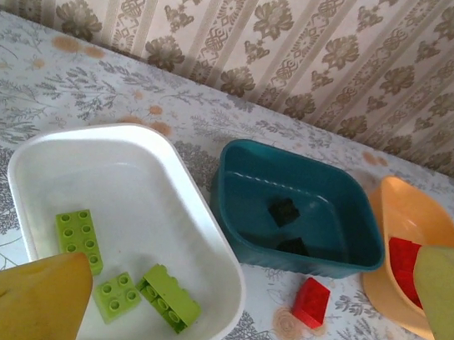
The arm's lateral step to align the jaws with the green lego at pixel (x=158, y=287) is 8.5 centimeters left.
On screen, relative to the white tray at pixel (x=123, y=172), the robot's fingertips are lower.
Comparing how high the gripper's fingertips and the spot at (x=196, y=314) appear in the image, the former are higher.
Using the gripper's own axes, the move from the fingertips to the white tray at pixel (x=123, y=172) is 15.3 centimeters left, 12.9 centimeters down and 27.4 centimeters forward.
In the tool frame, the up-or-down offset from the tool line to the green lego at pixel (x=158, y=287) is 18.0 centimeters down.
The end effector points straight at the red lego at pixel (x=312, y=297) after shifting 7.8 centimeters right and 26.1 centimeters down.
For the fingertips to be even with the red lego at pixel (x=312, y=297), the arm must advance 20.2 centimeters.
